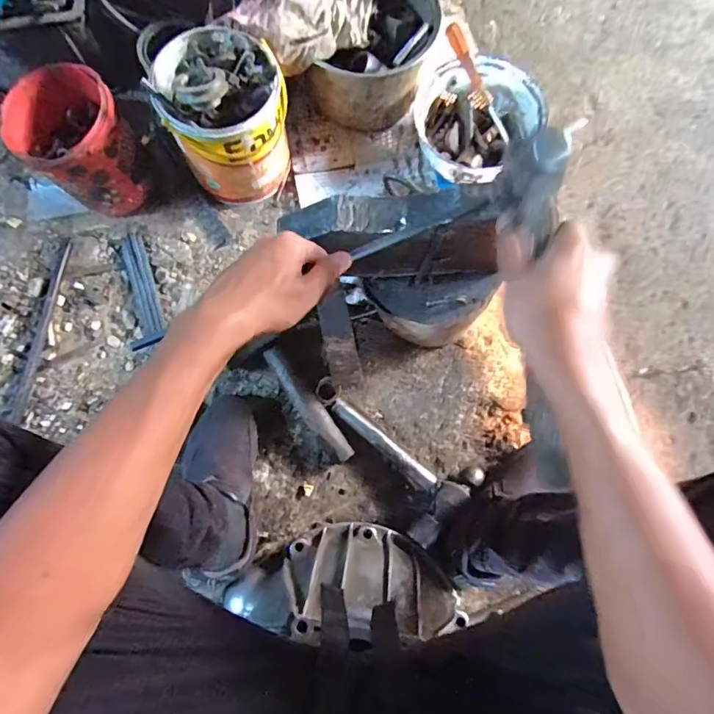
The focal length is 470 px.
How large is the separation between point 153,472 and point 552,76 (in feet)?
3.396

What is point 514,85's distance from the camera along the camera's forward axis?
80.8 cm

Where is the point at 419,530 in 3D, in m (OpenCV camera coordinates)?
(0.088, 0.246, 0.667)

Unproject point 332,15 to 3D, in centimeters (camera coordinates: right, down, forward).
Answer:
(-4.0, -55.2, 75.9)

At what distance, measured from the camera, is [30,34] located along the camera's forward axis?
0.716m

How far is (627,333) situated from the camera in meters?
0.791

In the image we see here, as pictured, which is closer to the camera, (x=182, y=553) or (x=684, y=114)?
(x=182, y=553)

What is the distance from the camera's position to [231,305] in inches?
13.14

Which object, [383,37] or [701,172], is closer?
[383,37]

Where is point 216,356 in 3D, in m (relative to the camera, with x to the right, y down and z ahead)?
(-0.096, 0.000, 0.321)

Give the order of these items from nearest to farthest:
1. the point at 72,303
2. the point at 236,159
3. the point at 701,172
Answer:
the point at 236,159 → the point at 72,303 → the point at 701,172

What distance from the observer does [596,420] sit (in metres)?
0.297

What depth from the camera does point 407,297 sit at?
0.609 m

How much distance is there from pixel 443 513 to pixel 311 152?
2.130 ft

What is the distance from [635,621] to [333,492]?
1.602 feet

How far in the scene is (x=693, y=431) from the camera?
2.440 feet

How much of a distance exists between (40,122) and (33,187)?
0.139m

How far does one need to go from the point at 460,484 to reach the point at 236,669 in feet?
1.356

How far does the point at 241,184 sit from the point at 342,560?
0.595m

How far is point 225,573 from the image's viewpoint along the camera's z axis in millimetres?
613

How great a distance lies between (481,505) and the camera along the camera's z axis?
0.640 m

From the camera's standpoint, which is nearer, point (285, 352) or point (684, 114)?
point (285, 352)

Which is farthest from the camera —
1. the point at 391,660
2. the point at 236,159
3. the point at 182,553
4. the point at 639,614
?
the point at 236,159
